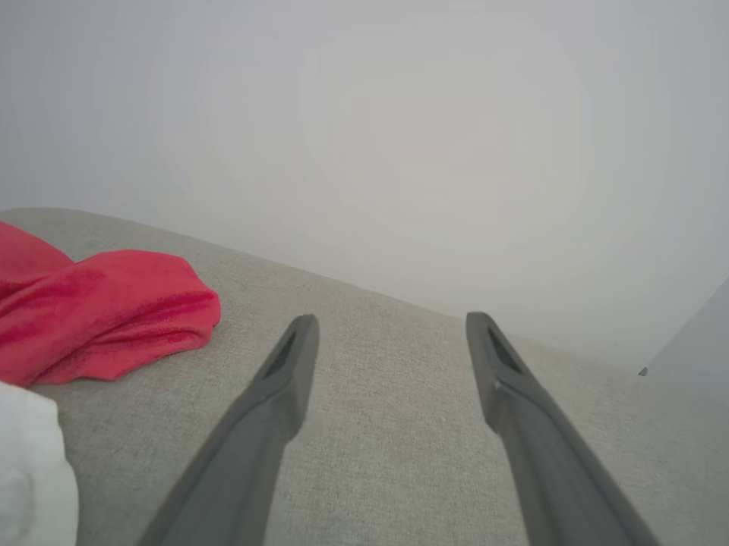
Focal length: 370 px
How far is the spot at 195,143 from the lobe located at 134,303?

Roughly 12.7 inches

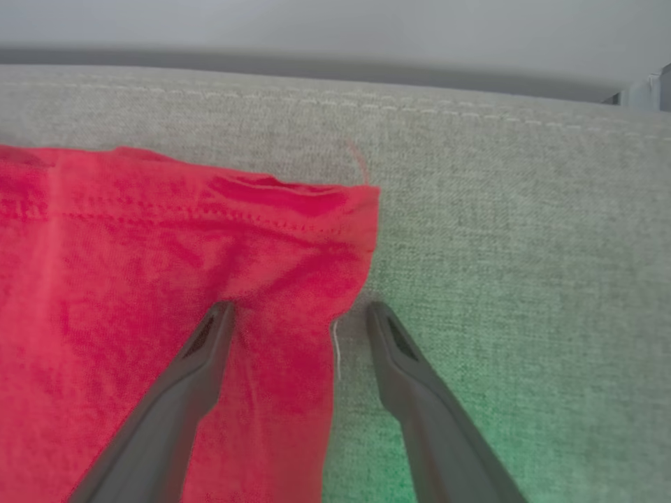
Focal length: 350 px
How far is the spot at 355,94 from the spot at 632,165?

Roughly 4.2 inches

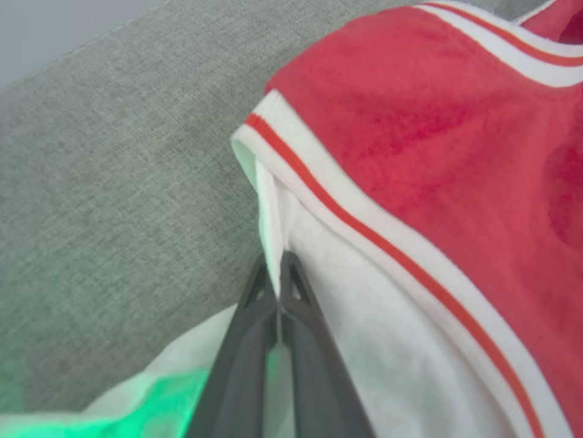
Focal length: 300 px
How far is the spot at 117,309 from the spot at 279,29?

Roughly 4.9 inches

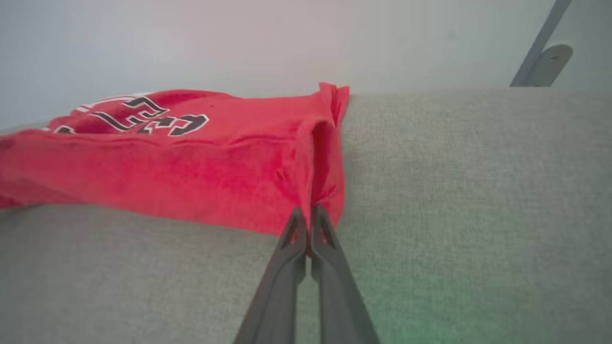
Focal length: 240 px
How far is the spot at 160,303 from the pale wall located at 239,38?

Roughly 12.7 inches

